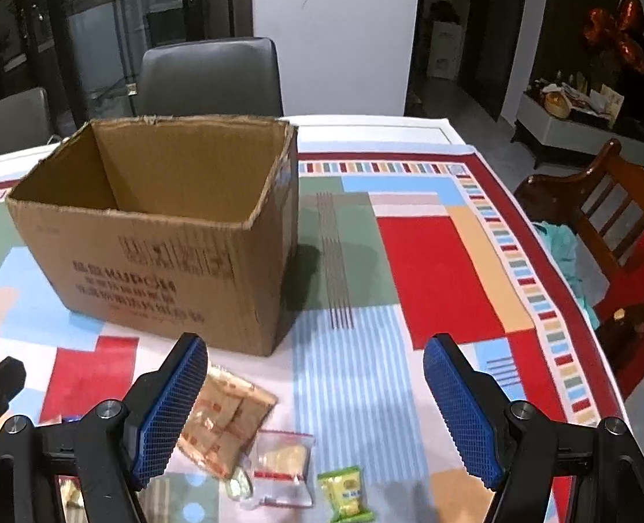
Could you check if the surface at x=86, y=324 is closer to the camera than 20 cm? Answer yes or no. no
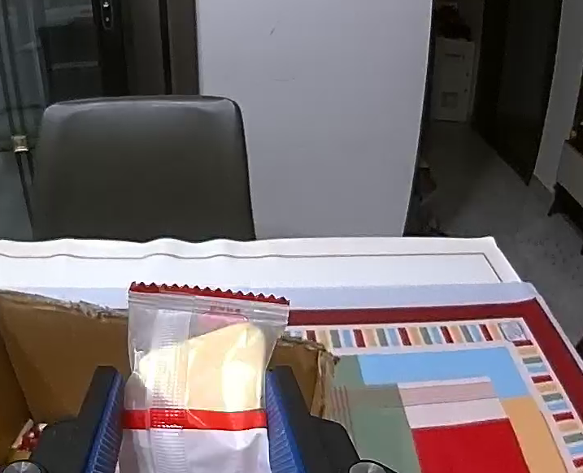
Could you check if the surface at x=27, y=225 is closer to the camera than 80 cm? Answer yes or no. no
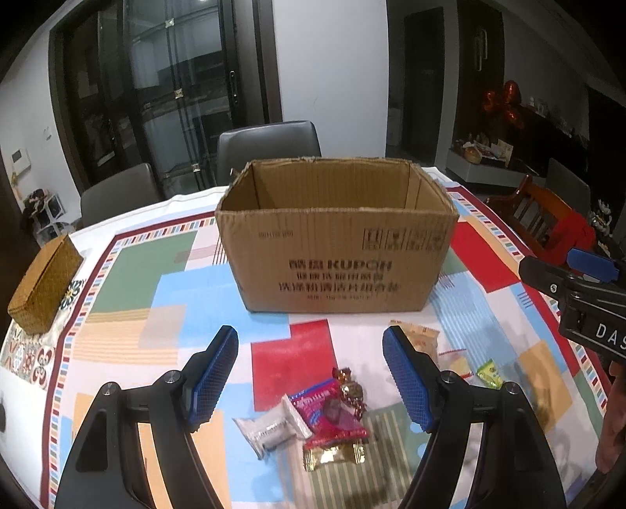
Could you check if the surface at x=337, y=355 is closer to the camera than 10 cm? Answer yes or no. no
